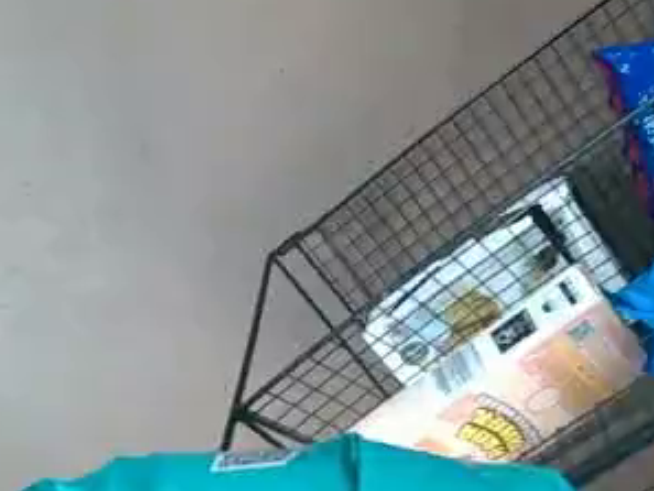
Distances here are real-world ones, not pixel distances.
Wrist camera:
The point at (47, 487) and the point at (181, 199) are 43.1 centimeters apart.
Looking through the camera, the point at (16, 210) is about 63.5 centimeters away.
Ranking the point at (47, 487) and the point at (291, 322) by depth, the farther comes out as the point at (291, 322).
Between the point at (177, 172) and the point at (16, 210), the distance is 12.1 centimeters.
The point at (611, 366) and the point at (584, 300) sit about 4.7 centimeters from each other.
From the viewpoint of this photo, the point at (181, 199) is 60.8 centimeters away.
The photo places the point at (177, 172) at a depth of 60.5 centimeters.
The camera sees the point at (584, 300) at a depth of 36.4 centimeters.
